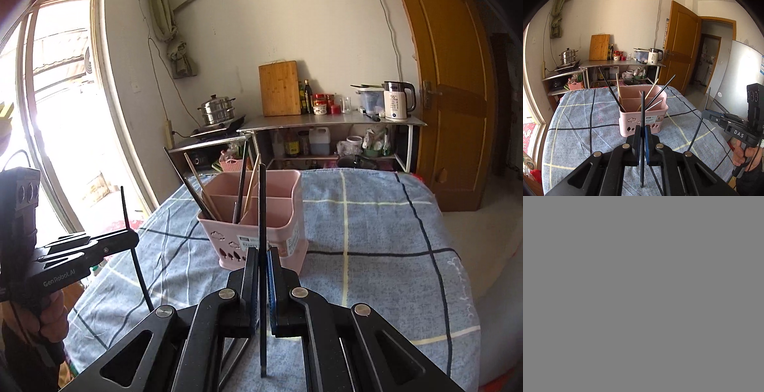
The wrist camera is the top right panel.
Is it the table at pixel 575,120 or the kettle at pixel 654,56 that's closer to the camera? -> the table
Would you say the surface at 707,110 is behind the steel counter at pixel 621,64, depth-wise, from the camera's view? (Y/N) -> N
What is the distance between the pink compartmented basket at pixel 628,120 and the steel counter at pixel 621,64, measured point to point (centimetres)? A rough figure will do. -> 102 centimetres
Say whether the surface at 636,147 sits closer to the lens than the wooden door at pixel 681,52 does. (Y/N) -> Y
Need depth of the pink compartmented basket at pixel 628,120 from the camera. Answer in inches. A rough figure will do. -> 10 inches
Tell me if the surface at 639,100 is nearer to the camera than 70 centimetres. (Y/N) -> Y
